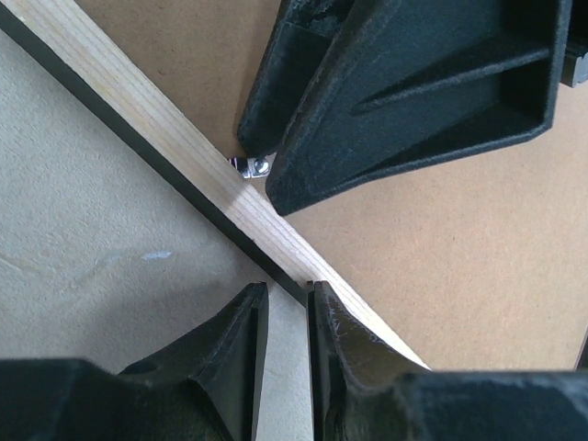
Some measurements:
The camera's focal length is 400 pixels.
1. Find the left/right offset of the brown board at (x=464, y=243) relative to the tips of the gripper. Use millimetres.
From here, 94 millimetres right.
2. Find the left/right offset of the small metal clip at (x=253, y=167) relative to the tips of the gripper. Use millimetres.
From here, 13 millimetres left.
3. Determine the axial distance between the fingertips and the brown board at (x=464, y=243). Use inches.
2.3 inches.
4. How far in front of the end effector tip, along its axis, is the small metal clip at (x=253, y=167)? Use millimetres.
Roughly 32 millimetres ahead of the tips.
